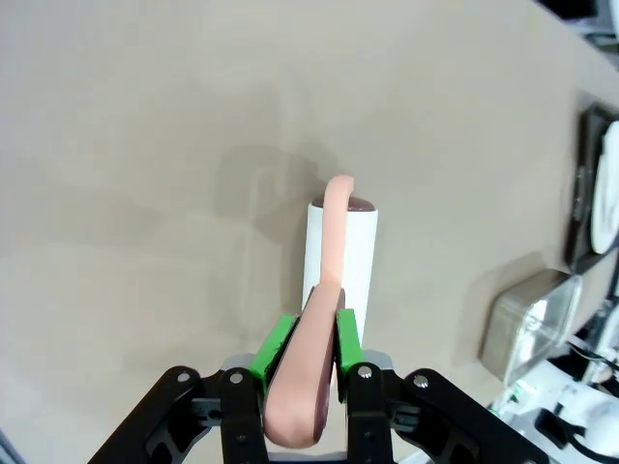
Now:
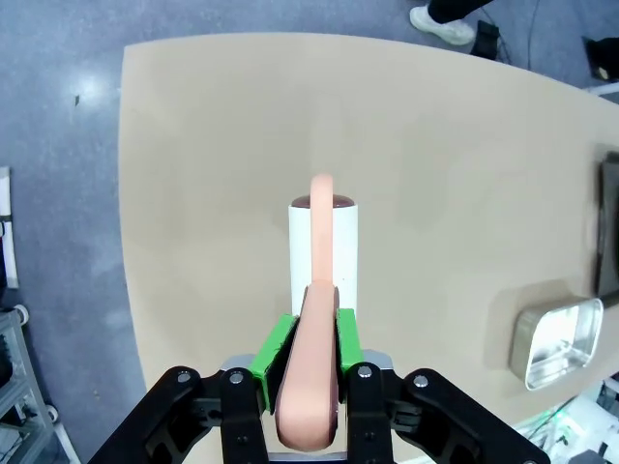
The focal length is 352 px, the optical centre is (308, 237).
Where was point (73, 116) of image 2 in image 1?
out of view
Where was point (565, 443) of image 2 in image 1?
[515, 401]
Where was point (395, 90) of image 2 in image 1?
out of view
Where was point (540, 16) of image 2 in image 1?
out of view
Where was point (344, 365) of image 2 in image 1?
on the gripper
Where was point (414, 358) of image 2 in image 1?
hidden
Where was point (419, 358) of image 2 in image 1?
hidden
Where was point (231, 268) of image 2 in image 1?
[83, 306]
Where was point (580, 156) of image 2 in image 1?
[565, 103]
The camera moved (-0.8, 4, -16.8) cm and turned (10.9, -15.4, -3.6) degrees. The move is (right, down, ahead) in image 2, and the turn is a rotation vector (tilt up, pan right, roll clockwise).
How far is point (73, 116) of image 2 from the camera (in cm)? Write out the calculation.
Match in image 1: out of view, so can't triangulate
Depth by eye ≈ 106.7 cm
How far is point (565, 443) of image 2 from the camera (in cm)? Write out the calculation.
Match in image 1: (515, 401)
Lens distortion: too large to triangulate
Depth by eye ≈ 68.1 cm
